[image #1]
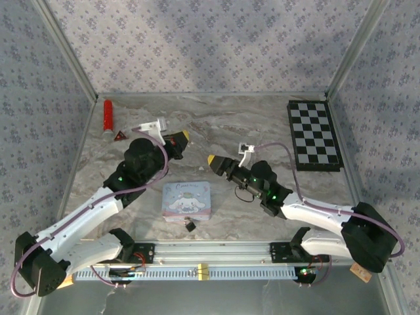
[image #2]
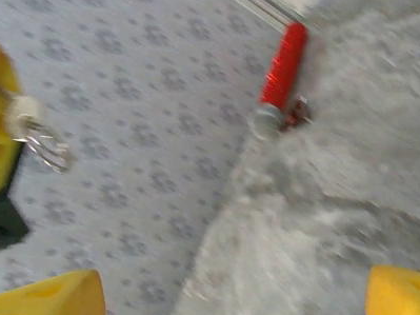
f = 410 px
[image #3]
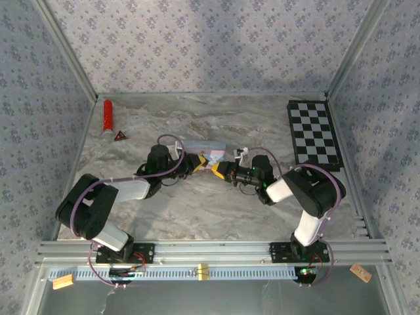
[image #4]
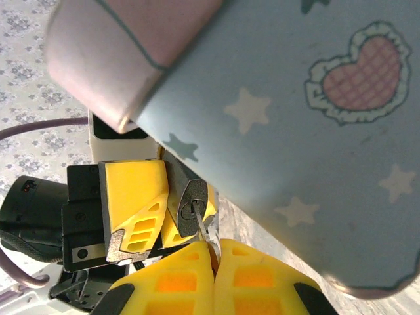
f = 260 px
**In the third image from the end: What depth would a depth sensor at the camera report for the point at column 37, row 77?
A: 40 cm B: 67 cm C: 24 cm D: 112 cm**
B

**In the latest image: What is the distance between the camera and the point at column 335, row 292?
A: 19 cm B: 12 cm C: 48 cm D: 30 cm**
A

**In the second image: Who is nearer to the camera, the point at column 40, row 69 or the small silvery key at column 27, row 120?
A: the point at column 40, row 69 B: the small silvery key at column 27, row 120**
B

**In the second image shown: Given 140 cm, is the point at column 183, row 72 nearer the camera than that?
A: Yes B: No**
A

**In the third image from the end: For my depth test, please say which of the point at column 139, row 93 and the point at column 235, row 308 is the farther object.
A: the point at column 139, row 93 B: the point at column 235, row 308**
A

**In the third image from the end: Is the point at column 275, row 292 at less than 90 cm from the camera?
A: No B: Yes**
B

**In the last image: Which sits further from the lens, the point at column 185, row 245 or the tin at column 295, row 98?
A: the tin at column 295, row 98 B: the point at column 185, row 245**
B

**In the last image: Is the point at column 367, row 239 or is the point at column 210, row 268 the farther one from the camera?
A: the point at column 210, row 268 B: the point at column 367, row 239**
A

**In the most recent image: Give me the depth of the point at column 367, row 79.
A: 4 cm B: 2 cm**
A

